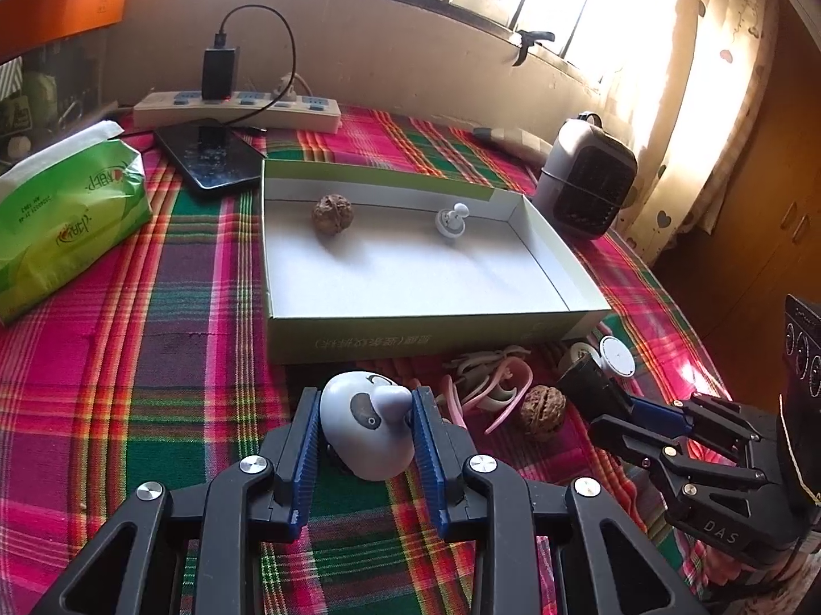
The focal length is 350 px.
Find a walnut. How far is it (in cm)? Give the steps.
Location: (332, 215)
Endpoints: (313, 225), (350, 202)
Size in the image = sqrt((350 - 313)**2 + (225 - 202)**2) = 44 px
Actual size ~ 2.9 cm
Distance from the camera = focal length * actual size / size in the image = 350 * 2.9 / 44 = 23.1 cm
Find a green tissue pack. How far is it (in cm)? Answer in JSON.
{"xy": [96, 179], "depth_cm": 16.3}
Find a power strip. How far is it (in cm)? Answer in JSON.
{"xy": [162, 108], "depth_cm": 30.3}
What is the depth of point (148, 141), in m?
0.288
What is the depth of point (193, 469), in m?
0.122
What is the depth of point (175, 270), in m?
0.188
